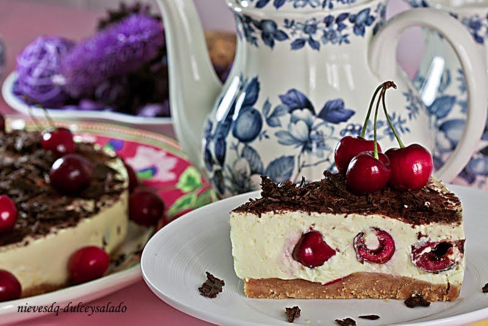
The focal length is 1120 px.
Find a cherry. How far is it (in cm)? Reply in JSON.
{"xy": [437, 255], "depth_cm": 47.4}
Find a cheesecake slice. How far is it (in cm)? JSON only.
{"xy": [349, 241], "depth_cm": 47.7}
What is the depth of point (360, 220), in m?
0.471
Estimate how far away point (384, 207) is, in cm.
47.1
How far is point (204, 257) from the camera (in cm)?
49.3
